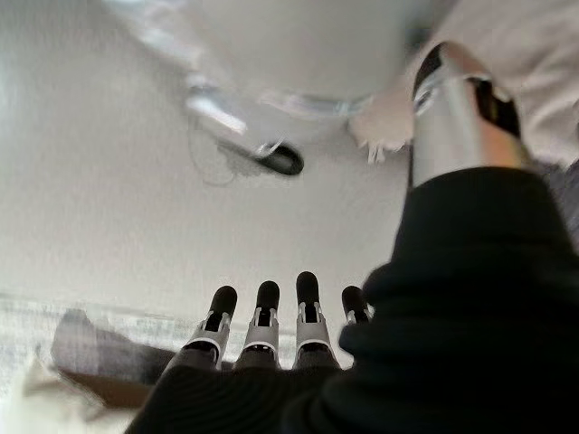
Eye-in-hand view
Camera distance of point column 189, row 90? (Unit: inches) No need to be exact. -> Approximately 22 in.
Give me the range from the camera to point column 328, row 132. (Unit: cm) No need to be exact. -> I'd estimate 60 cm.
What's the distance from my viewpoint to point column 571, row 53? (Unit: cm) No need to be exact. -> Close to 24 cm.
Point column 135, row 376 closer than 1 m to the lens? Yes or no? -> yes
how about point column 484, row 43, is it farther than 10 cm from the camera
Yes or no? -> yes
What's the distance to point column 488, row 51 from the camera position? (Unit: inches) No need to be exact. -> Roughly 11 in from the viewpoint.
